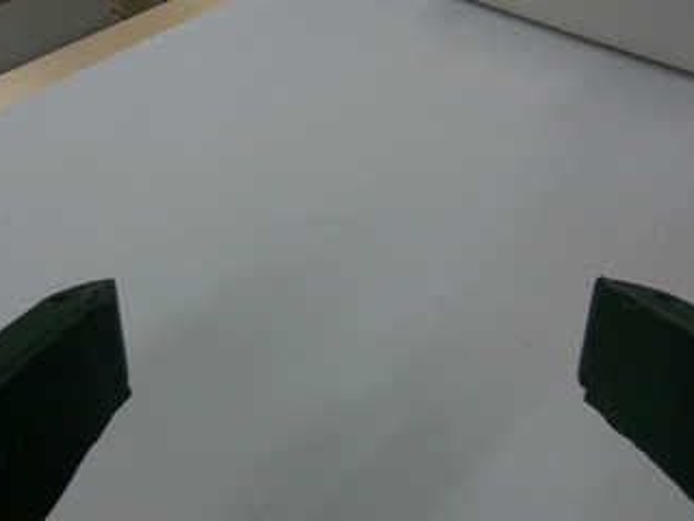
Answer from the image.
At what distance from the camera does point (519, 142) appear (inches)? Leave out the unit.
10.7
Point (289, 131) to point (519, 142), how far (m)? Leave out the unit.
0.134
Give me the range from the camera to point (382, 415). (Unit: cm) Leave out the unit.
18.0
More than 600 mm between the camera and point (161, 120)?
no
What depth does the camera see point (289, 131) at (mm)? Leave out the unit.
287
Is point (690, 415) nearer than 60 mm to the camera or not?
no
